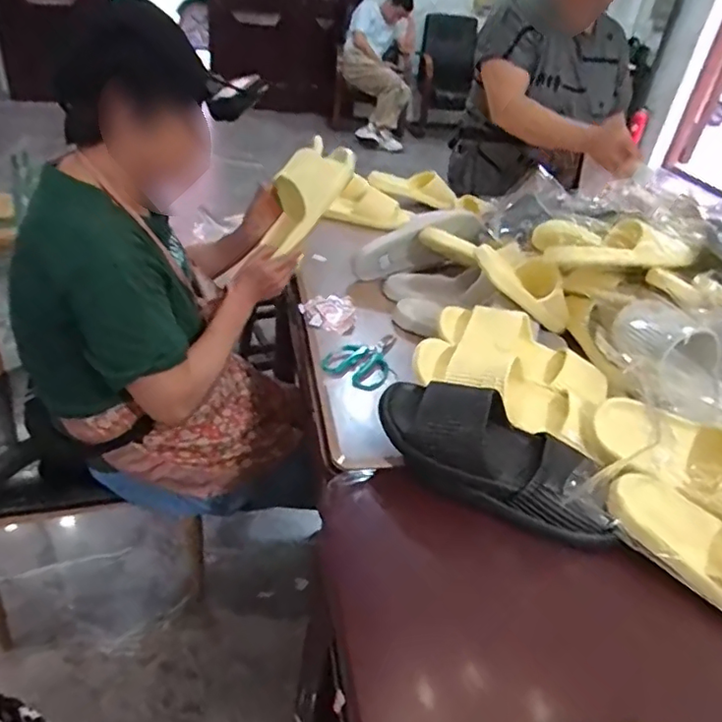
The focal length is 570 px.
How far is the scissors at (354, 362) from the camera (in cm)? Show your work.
Opposite edges: (320, 362), (393, 345)
True span across the line of sight: about 11.6 cm
Span in pixels = sqrt((393 - 320)^2 + (362 - 345)^2) = 75 px
Distance = focal length * true span / span in pixels = 570 * 11.6 / 75 = 88.2 cm
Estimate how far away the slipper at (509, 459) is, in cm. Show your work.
Opposite edges: (380, 422), (609, 520)
True span across the line of sight: about 29.2 cm
Span in pixels = sqrt((609 - 380)^2 + (520 - 422)^2) = 249 px
Distance = focal length * true span / span in pixels = 570 * 29.2 / 249 = 66.8 cm
